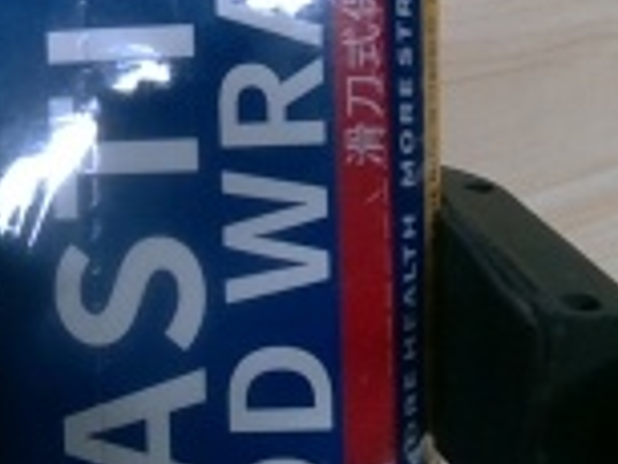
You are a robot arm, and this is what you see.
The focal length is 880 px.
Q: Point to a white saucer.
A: can't see any white saucer
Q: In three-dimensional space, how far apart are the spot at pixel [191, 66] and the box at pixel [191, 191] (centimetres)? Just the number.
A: 1.2
